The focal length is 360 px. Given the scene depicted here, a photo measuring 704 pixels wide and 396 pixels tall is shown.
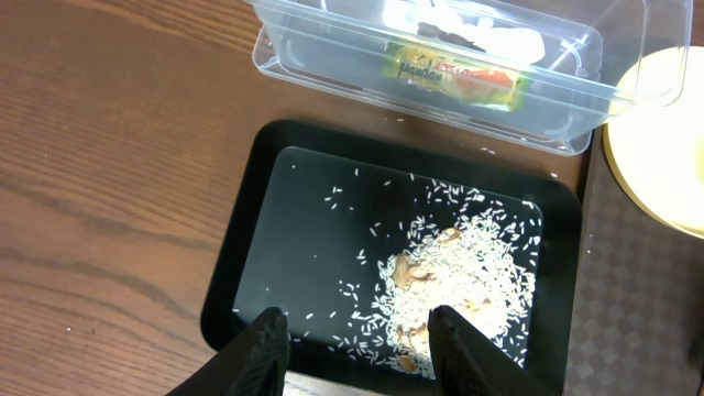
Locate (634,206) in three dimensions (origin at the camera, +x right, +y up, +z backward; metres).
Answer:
(0.255, -0.007, -0.323)

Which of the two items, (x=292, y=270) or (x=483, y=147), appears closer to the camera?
(x=292, y=270)

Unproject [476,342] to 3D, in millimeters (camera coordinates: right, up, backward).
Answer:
(24, -29, -71)

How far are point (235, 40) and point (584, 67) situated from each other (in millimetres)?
344

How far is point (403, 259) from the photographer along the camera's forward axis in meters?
0.309

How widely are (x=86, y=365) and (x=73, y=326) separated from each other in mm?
35

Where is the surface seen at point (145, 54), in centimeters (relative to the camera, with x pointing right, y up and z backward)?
(-20.7, 14.3, -35.1)

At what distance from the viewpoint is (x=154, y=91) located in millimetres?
342

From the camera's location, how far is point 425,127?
1.107 ft

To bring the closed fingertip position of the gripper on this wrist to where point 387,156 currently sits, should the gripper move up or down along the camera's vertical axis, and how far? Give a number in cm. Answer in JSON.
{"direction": "up", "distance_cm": 7.1}

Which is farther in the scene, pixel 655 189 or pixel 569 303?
pixel 655 189

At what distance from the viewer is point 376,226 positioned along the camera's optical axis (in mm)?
315

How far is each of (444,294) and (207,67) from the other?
30.8 cm

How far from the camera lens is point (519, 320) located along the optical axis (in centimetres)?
30.2

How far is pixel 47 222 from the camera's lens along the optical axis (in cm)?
31.4

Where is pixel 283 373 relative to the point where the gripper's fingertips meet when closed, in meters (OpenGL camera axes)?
(-0.019, -0.014, -0.002)

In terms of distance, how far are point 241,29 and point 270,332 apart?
0.353 meters

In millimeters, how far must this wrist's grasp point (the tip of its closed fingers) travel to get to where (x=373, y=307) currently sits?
215

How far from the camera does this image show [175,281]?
30.6 centimetres

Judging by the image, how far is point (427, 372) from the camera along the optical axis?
0.292 meters

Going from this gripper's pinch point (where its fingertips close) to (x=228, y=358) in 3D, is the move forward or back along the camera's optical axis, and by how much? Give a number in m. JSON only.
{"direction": "back", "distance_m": 0.027}

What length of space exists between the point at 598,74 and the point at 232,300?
387 mm

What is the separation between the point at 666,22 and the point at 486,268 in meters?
0.229

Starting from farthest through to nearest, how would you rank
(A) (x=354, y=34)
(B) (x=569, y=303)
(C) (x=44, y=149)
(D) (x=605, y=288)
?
1. (C) (x=44, y=149)
2. (D) (x=605, y=288)
3. (B) (x=569, y=303)
4. (A) (x=354, y=34)

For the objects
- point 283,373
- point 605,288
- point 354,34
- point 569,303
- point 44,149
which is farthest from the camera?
point 44,149

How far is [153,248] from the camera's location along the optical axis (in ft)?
1.022

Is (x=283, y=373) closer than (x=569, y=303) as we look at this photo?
Yes
